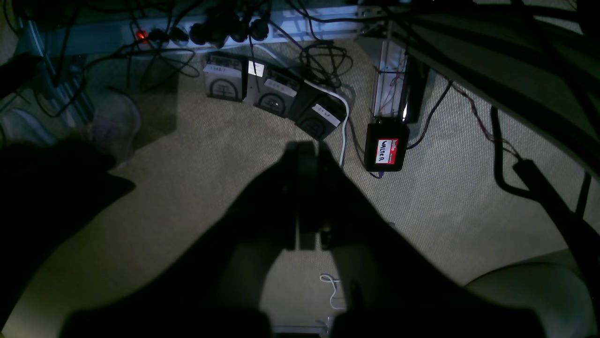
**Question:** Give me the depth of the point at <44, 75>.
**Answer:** About 25.9 inches.

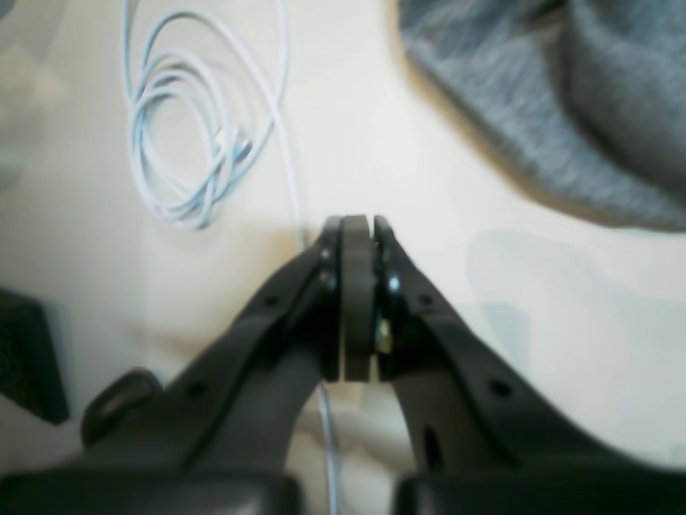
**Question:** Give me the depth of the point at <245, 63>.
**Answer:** About 8.1 inches.

